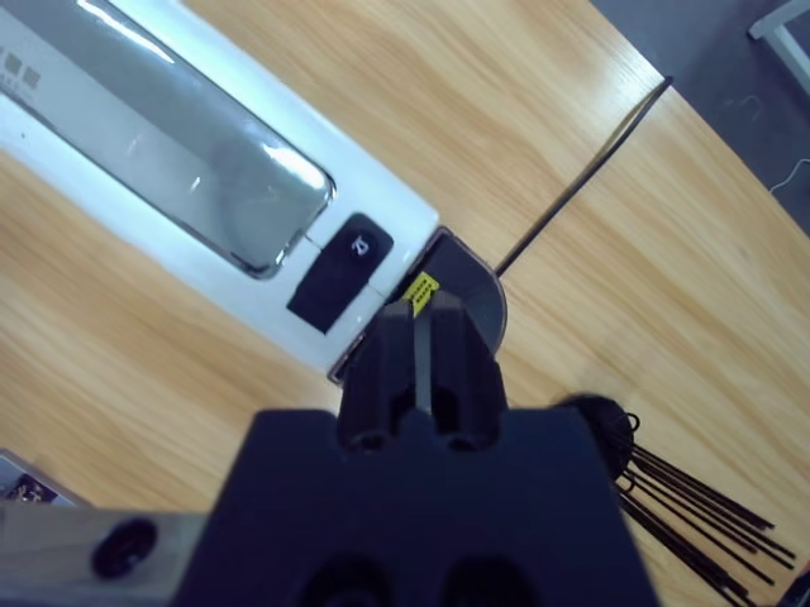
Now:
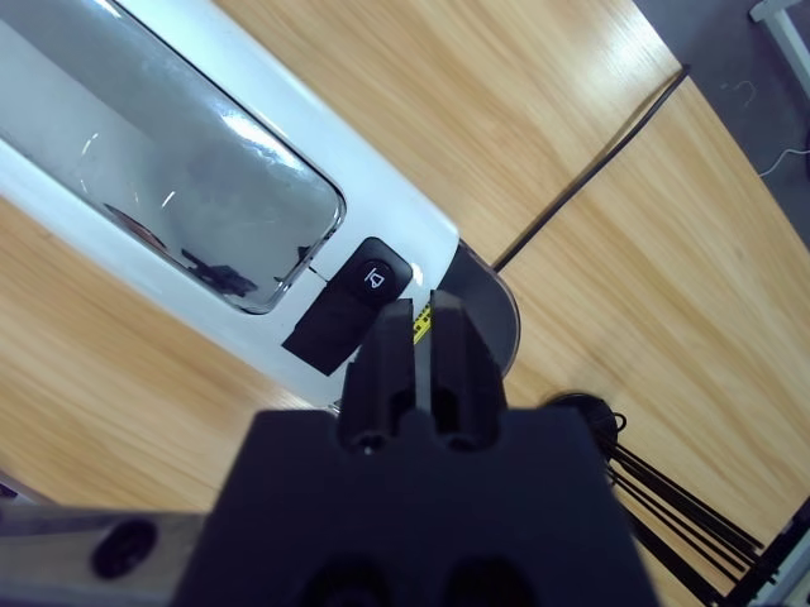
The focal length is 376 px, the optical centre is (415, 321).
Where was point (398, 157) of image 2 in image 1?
[400, 175]
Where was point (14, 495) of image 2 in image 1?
[54, 496]
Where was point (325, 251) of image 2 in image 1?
[319, 223]
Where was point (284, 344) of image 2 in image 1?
[286, 306]
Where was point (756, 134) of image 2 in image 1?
[767, 146]
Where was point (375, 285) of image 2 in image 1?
[360, 252]
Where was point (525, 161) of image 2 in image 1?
[520, 173]
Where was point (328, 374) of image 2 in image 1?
[324, 332]
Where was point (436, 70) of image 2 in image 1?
[432, 97]
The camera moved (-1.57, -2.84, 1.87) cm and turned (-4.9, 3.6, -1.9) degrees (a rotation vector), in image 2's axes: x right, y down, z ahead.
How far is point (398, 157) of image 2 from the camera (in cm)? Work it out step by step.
Match in image 1: (400, 175)
Lens distortion: small
Corrected for the turn = (400, 175) rotated by (4.9, -3.6, 1.9) degrees = (381, 135)
Parallax in y = 135 - 157 = -22 px
Pixels from centre = 135 - 321 = -186 px
Depth = (focal length * move down - pixels from centre * move ahead) / parallax = (376 * (-2.84) - (-186) * 1.87) / (-22) = (-1067.84 - (-347.82)) / (-22) = -720.02 / (-22) = 32.7 cm
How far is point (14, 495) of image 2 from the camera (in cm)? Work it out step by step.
Match in image 1: (54, 496)
Lens distortion: too large to triangulate
Depth ~ 30.3 cm
